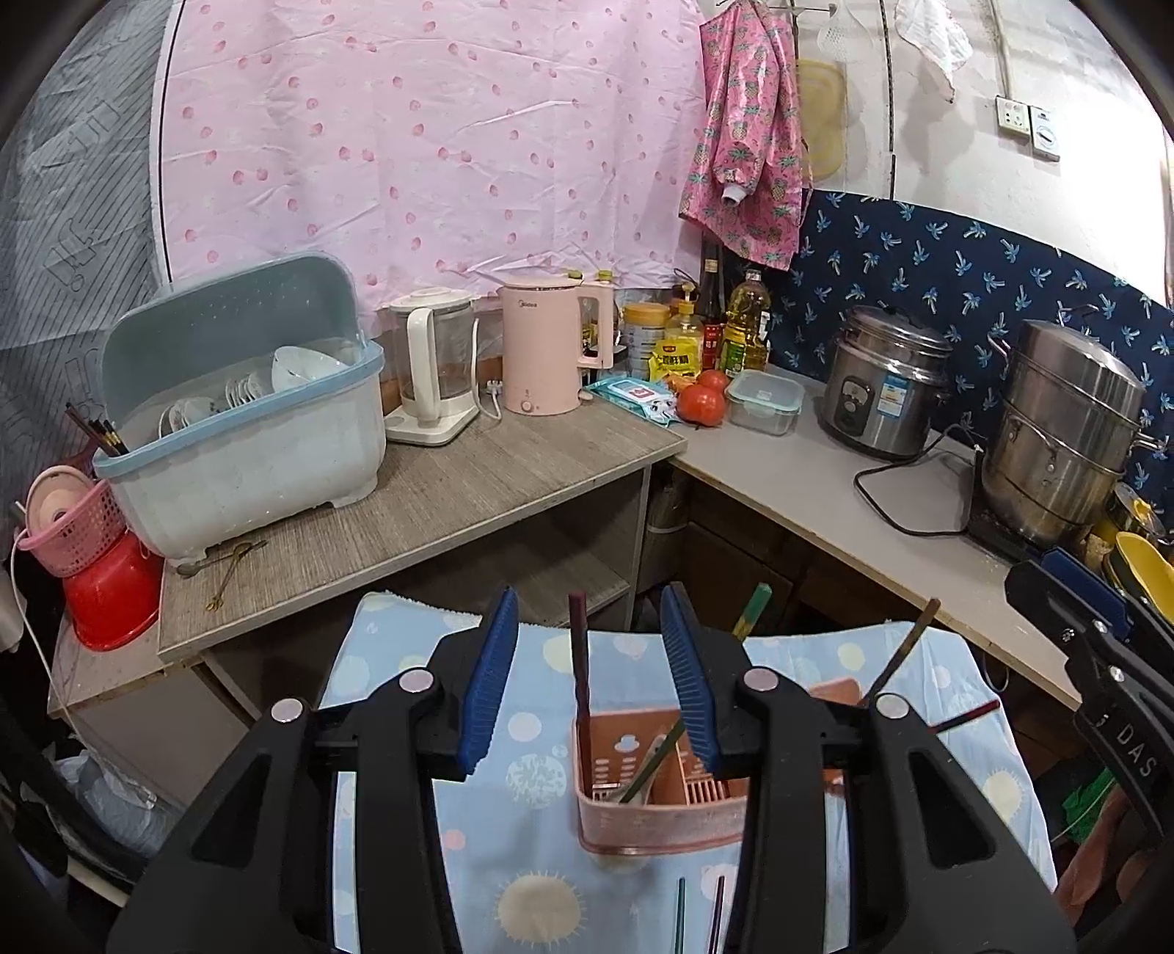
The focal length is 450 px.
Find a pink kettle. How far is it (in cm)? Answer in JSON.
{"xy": [544, 312], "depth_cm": 70.4}
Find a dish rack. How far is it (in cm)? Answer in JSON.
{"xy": [690, 813], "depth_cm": 19.1}
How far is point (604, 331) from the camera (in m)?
0.743
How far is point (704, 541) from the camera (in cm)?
91.5
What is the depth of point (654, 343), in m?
0.928
